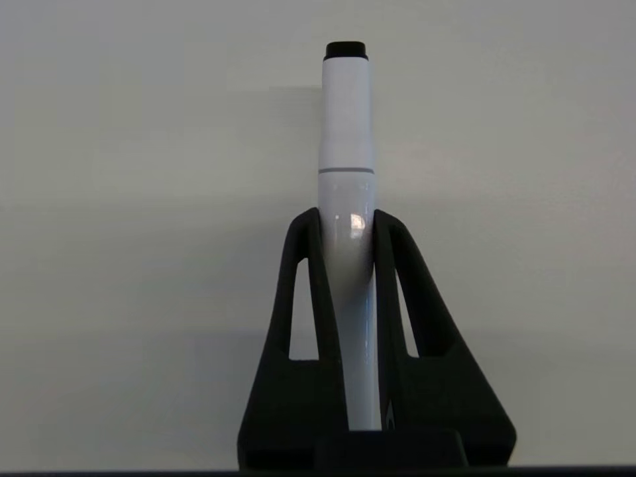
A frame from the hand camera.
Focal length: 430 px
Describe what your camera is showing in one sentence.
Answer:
Two black gripper fingers are on either side of a white marker with a black end and a thin grey band, against a plain pale surface.
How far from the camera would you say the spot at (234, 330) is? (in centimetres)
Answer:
Somewhere near 15.8 cm.
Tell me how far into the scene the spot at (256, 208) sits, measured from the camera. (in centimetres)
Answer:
Around 15.7 cm.
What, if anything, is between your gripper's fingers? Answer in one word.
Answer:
Marker
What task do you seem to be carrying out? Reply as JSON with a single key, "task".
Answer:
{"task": "picking up or holding a marker"}
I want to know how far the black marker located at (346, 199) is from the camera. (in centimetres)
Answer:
I'd estimate 11.4 cm.
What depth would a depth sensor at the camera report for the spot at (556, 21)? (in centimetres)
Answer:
I'd say 15.0 cm.
